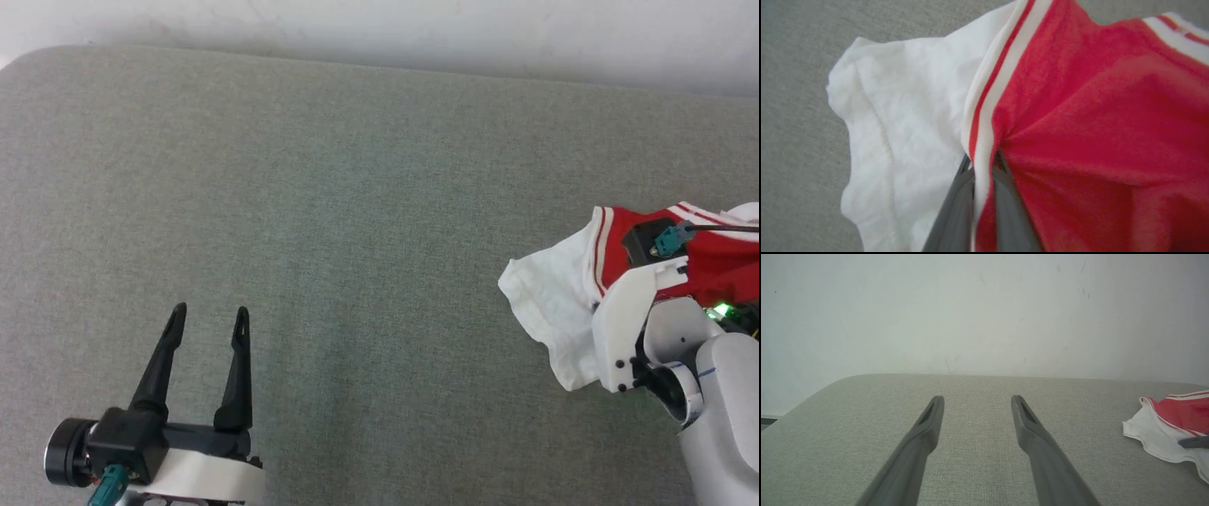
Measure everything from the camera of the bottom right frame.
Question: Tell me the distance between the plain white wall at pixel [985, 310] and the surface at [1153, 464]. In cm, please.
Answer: 48.3

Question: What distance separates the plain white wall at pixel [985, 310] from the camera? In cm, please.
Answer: 51.3

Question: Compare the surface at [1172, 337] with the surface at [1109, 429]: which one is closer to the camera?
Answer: surface at [1109, 429]

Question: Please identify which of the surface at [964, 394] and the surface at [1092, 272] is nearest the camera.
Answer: surface at [964, 394]

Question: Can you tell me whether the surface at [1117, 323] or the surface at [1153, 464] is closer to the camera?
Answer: surface at [1153, 464]

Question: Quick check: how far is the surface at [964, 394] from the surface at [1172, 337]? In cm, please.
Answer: 68.9

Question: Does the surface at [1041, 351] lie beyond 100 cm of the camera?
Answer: no

